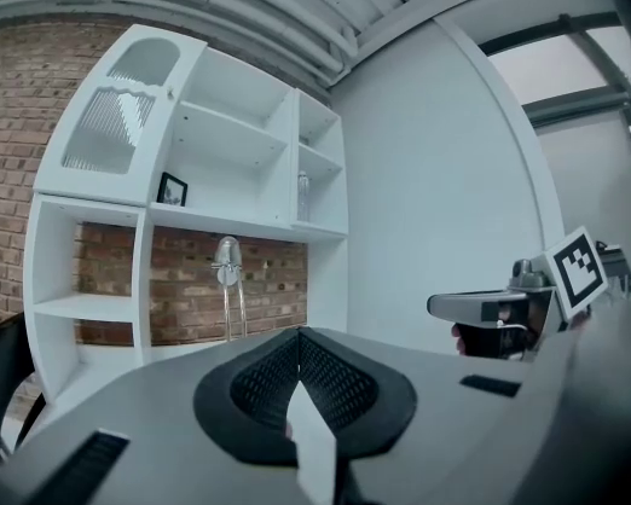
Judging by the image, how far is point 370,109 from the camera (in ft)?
3.293

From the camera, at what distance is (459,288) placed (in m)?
0.685

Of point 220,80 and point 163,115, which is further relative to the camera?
point 220,80

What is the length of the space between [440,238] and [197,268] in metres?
1.042

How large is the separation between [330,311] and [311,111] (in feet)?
3.108

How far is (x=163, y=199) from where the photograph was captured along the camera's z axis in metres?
0.445

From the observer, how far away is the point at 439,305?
0.187 meters

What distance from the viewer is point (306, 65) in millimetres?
915

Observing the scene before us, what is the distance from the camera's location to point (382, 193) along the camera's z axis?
97.4cm

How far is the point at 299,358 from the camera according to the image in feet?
0.338

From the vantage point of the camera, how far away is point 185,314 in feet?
1.919

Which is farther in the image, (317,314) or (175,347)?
(317,314)

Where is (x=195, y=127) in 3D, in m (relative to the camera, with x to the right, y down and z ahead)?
(-0.383, -0.403, 0.431)

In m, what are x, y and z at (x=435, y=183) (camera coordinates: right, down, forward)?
(0.581, -0.317, 0.762)

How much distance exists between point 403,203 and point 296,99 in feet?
2.328

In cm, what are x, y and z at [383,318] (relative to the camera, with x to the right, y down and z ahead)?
(36.6, 35.3, 94.2)

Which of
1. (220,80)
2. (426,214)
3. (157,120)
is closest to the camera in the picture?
(157,120)

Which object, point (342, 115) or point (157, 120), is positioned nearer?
point (157, 120)

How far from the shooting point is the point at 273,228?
564 mm

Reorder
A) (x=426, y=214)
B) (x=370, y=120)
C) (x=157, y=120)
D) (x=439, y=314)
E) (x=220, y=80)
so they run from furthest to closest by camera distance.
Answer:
(x=370, y=120)
(x=426, y=214)
(x=220, y=80)
(x=157, y=120)
(x=439, y=314)

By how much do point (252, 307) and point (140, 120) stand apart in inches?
31.10

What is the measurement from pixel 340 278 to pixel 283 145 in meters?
0.580

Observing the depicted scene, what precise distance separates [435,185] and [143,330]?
47.34 inches
